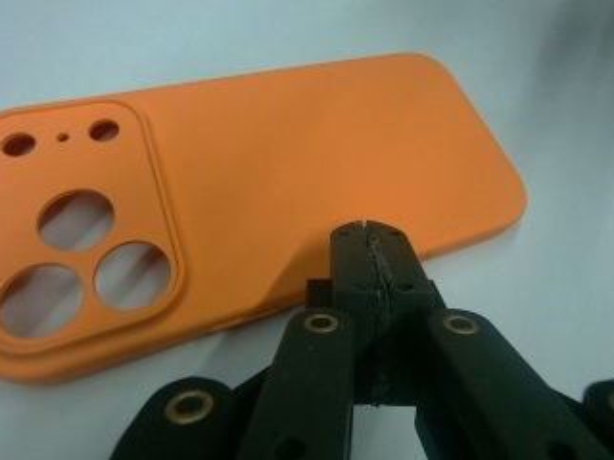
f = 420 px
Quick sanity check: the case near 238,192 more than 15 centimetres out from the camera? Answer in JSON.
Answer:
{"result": false}
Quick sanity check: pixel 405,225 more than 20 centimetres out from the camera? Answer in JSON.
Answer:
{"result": false}
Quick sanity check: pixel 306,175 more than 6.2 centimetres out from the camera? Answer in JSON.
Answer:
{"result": true}
